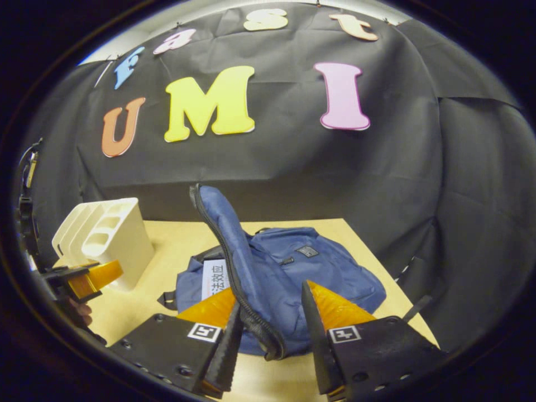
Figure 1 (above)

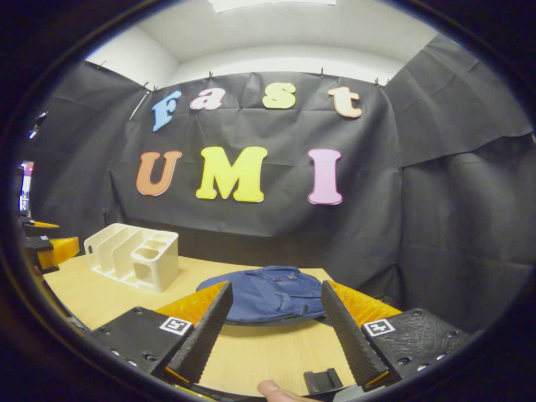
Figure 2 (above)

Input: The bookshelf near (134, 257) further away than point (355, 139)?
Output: no
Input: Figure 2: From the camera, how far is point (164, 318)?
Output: around 59 millimetres
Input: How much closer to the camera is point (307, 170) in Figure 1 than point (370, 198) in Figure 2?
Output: 210 millimetres
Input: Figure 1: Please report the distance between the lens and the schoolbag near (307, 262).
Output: around 357 millimetres
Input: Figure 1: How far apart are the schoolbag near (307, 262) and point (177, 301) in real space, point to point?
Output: around 283 millimetres
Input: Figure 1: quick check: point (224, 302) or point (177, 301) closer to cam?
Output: point (224, 302)
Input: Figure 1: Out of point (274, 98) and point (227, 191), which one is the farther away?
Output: point (227, 191)
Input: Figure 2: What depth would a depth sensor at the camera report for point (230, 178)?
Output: around 887 millimetres
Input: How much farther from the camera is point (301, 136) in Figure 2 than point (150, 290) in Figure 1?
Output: 569 millimetres
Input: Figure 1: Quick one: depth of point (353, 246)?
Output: around 487 millimetres
